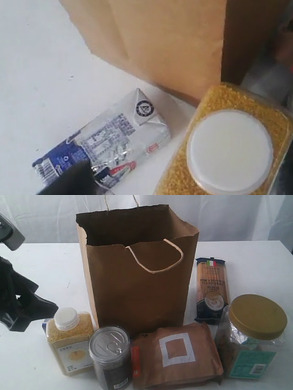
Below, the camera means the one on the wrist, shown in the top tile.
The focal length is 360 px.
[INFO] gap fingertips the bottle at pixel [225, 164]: 5.2 cm.
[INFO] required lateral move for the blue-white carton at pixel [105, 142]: Left.
